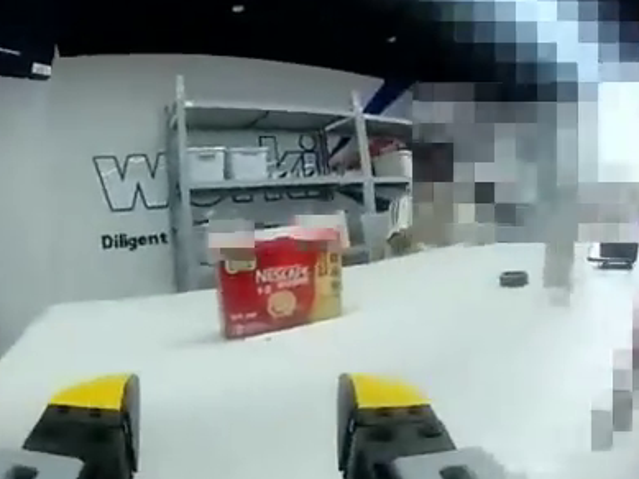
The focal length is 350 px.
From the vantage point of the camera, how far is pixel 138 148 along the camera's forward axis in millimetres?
2360

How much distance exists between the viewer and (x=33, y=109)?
1.74 metres

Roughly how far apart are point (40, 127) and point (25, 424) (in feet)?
8.18

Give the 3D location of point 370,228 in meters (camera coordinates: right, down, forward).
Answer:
(0.329, -0.066, 2.218)

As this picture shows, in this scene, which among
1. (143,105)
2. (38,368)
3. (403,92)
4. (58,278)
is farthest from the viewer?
(403,92)

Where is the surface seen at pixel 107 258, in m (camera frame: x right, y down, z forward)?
(-1.571, 0.162, 2.251)

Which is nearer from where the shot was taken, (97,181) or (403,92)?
(97,181)

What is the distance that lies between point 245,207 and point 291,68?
4.859 ft

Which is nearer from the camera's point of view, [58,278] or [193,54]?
[58,278]

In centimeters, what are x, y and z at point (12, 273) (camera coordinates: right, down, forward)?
(-206.9, 27.6, 168.0)

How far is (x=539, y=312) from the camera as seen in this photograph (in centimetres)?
52.7

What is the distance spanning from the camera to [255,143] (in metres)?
2.90

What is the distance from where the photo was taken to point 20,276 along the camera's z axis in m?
1.73

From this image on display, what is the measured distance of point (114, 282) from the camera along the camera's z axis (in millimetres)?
2281

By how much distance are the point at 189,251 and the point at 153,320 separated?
5.026ft

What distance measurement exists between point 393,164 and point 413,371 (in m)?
2.99

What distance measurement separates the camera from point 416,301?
0.76 meters

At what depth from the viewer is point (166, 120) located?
8.115 ft

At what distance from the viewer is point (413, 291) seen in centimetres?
85.9

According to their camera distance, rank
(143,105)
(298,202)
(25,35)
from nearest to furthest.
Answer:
(25,35) < (143,105) < (298,202)

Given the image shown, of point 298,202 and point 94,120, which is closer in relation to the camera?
point 94,120

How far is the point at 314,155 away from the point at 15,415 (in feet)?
10.46

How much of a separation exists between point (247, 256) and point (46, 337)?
0.47 m
